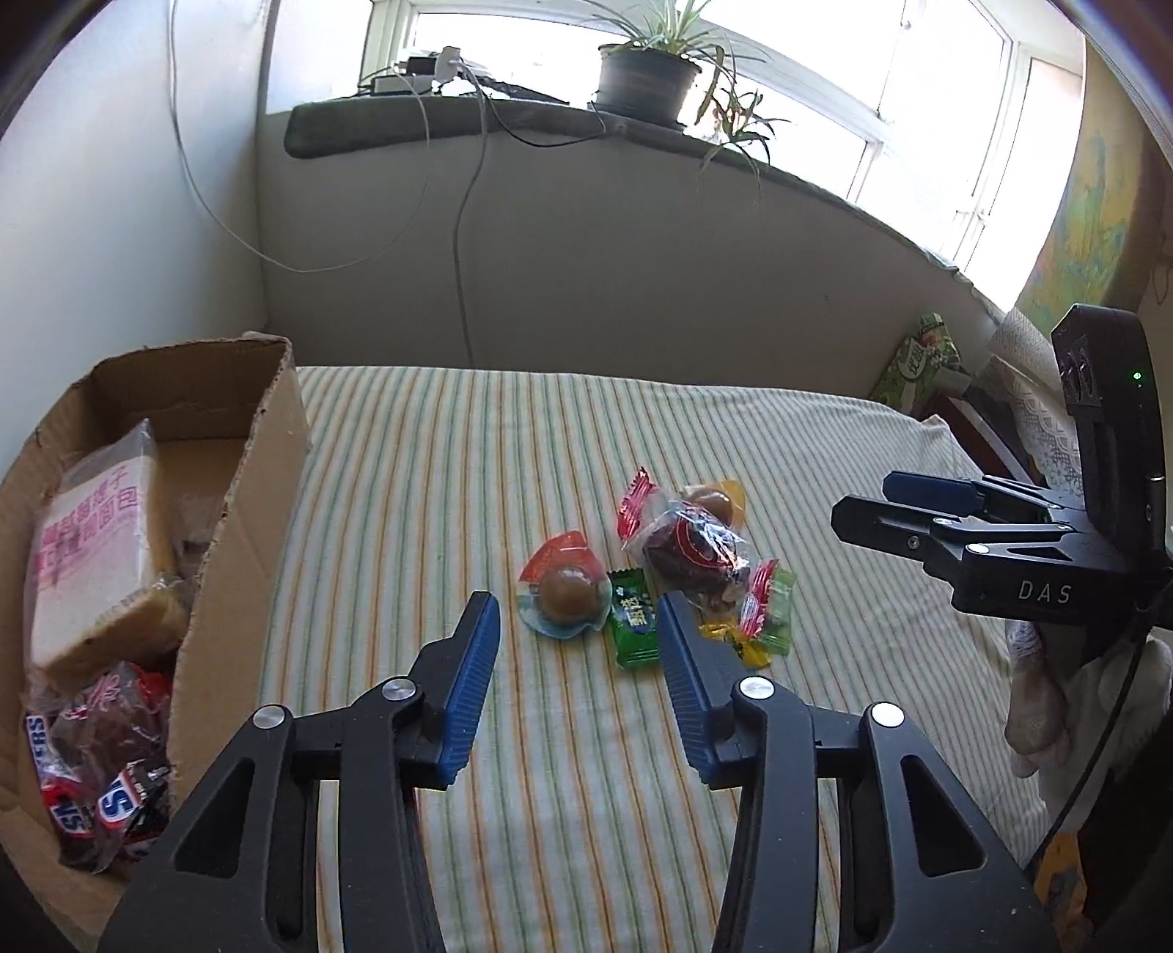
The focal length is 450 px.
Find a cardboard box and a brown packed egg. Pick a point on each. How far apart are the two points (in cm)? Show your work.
Cardboard box: pixel (221, 405), depth ≈ 19.0 cm
Brown packed egg: pixel (568, 597), depth ≈ 17.5 cm
Offset in the image plane ≈ 21.3 cm
Depth offset = 19.0 − 17.5 = 1.5 cm
Total distance = √(offset in the image plane² + depth offset²) = √(21.3² + 1.5²) = 21.4 cm
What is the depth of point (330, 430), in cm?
22.8
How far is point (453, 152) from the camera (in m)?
0.42
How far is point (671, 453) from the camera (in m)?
0.27
